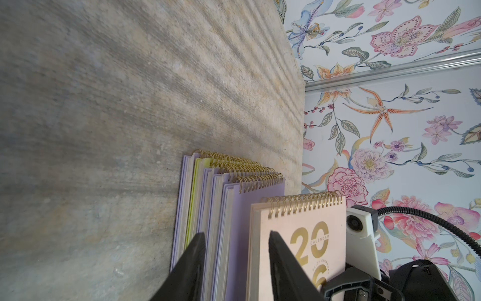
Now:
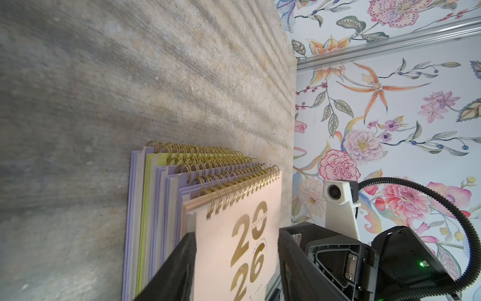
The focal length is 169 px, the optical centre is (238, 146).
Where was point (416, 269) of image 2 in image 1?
moved
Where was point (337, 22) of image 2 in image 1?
[343, 52]
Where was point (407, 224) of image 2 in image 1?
[417, 244]
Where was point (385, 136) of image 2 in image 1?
[391, 156]
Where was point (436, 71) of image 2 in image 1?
[437, 96]
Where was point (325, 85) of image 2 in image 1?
[332, 106]
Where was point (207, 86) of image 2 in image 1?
[234, 107]
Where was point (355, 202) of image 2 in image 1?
moved
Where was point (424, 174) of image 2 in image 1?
[431, 194]
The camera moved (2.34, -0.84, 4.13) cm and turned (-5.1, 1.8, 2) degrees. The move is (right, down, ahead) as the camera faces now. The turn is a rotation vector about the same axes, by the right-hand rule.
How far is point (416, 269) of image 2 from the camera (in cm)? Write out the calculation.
Match in image 1: it moved, so can't triangulate
Estimated depth: about 20.9 cm
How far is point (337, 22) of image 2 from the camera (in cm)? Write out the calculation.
Match in image 1: (343, 52)
Lens distortion: small, but non-square pixels can throw off triangulation
Estimated depth: about 53.5 cm
